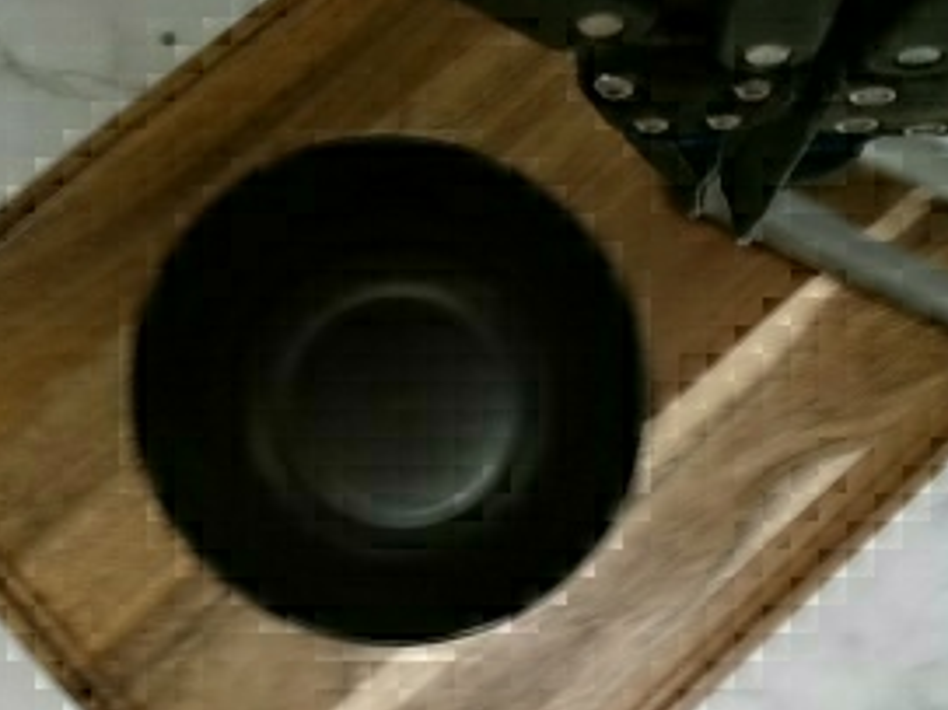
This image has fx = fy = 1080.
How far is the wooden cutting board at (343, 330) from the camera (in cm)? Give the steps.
Real span ~ 31.6 cm
Opposite edges: (129, 110), (698, 694)
Span in pixels = sqrt((698 - 129)**2 + (694 - 110)**2) = 815 px
Depth = focal length * real span / span in pixels = 1080 * 31.6 / 815 = 41.9 cm
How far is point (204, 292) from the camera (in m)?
0.371
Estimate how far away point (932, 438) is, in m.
0.432
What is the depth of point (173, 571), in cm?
40.2
